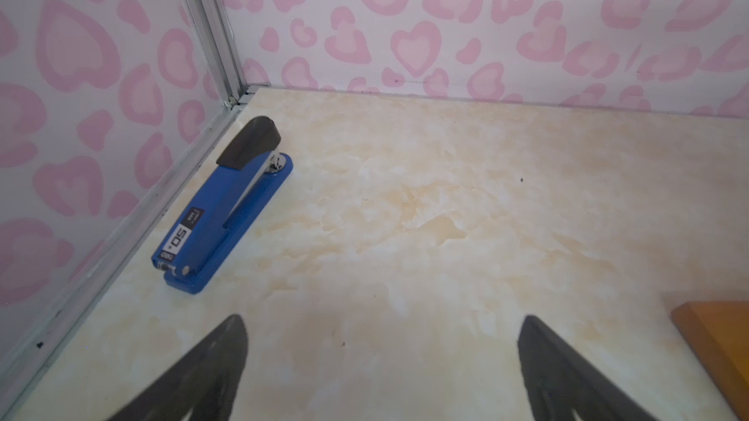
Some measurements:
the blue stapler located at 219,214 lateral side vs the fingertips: left
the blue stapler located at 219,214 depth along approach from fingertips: 13.1 cm
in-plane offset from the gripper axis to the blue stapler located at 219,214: left by 13.3 cm; down by 4.9 cm
